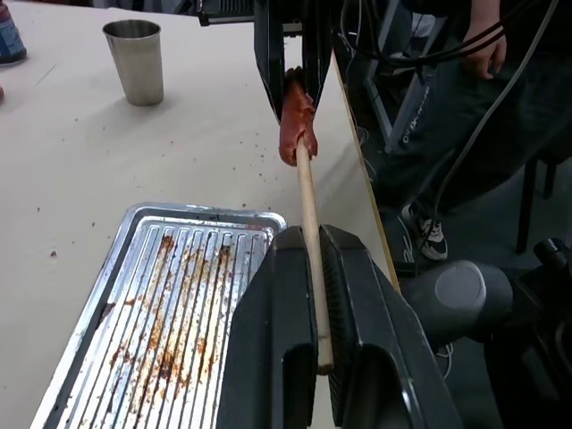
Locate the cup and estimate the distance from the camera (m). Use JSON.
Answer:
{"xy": [136, 61], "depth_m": 0.391}

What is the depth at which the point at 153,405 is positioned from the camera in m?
0.205

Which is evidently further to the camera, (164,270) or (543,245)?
(543,245)

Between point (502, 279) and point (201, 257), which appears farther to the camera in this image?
point (502, 279)

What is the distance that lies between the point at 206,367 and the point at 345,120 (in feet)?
1.110

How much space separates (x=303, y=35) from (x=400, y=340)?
0.151 meters

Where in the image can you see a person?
[465, 107]

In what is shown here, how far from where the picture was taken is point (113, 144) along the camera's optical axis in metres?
0.379

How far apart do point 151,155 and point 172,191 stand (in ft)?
0.207

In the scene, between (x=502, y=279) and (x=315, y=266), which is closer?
(x=315, y=266)

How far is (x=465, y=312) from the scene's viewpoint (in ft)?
1.272

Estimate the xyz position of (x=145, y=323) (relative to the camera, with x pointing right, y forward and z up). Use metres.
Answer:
(-0.095, 0.239, -0.073)

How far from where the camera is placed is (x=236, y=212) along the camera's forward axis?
1.018ft

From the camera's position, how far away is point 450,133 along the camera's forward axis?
3.113ft

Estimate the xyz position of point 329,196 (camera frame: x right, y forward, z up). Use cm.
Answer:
(4.5, 35.2, 2.0)

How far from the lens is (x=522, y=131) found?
0.885 metres

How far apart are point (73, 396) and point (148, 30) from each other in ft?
1.256

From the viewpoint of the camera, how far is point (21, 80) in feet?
1.467

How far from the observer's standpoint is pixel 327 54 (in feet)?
0.548
